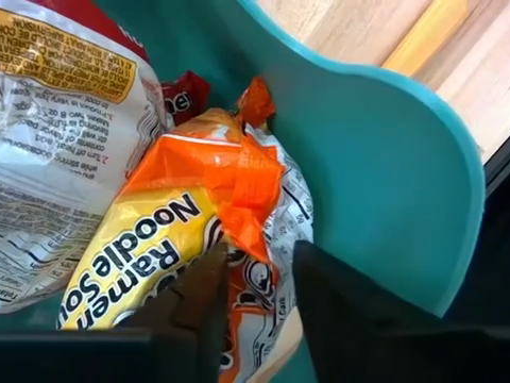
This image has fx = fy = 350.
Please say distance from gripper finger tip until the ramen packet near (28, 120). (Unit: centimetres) approximately 7.5 cm
